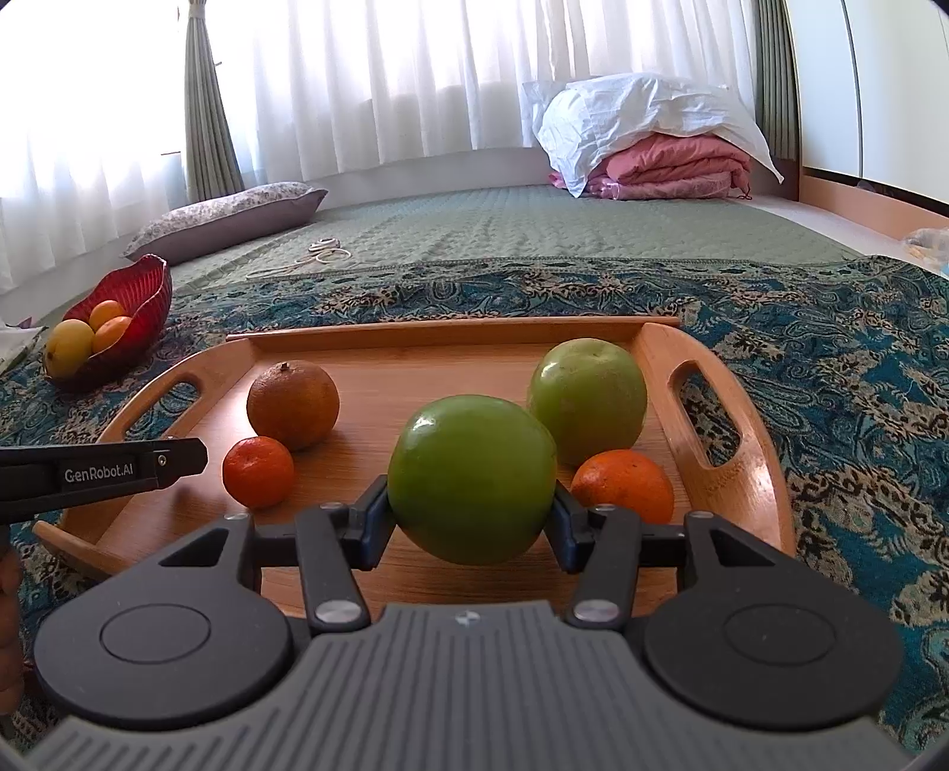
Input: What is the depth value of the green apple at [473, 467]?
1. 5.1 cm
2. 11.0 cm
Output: 2
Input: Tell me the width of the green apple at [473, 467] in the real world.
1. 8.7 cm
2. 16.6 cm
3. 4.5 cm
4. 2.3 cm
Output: 3
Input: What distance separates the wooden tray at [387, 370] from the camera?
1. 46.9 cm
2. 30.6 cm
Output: 2
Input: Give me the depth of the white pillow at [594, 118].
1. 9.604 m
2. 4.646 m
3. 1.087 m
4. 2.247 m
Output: 3
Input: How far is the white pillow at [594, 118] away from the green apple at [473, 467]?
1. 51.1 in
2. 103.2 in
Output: 1
